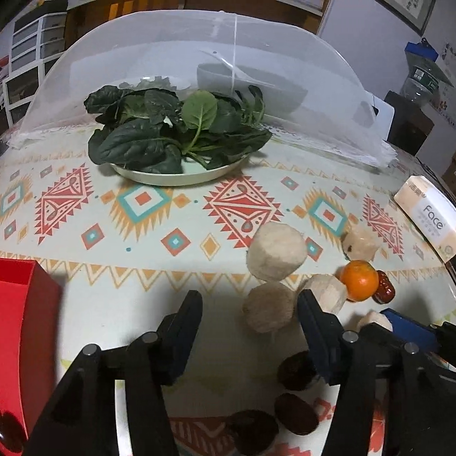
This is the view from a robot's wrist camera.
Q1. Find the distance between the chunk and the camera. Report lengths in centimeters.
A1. 12.1 cm

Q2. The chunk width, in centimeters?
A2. 3.0 cm

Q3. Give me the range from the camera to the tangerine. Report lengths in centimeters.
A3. 14.4 cm

